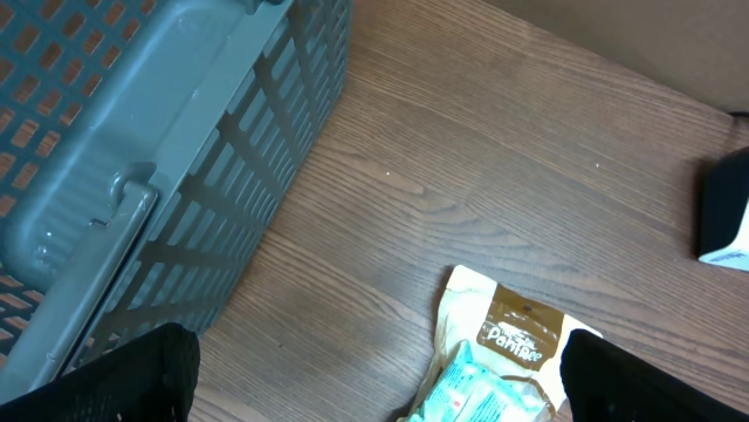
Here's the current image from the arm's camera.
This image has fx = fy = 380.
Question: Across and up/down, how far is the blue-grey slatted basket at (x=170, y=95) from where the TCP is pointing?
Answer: left 22.9cm, then up 0.3cm

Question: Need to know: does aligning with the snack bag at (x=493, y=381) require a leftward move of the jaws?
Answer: nope

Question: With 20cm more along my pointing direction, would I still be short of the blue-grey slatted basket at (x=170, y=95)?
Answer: yep

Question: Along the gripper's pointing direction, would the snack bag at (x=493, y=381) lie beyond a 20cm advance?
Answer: nope

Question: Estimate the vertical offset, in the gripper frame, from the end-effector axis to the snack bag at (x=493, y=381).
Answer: down 20.1cm

